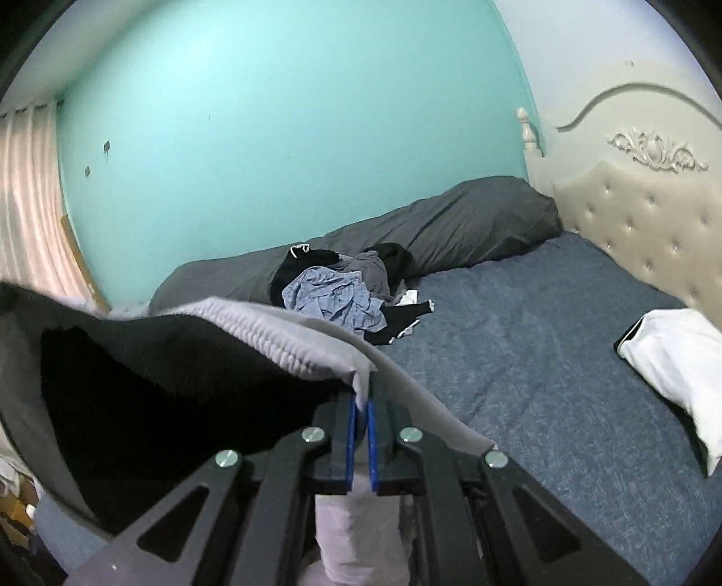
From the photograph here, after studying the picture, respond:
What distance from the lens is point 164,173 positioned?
1022 millimetres

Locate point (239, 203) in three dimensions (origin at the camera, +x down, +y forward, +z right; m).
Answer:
(-0.492, 1.119, -0.554)

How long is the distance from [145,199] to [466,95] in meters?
1.657

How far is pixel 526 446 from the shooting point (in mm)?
338

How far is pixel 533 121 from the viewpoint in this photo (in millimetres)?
848

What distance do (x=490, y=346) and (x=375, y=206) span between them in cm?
79.1

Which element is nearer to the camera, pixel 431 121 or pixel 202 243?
pixel 431 121

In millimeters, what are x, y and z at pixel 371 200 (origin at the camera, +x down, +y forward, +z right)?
(-466, 1109, 47)

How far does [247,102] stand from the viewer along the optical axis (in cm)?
89.6

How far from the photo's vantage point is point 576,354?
0.440 meters

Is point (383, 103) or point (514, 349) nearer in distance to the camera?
point (514, 349)

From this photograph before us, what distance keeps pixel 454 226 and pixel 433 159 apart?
0.376 meters

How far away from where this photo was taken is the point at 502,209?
821 mm

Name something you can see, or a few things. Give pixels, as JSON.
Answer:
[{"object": "garment", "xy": [181, 374]}]

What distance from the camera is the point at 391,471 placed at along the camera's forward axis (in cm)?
6.8

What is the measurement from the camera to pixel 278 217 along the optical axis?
1.151 m

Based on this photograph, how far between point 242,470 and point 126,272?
1884mm

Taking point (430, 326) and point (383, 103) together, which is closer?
point (430, 326)
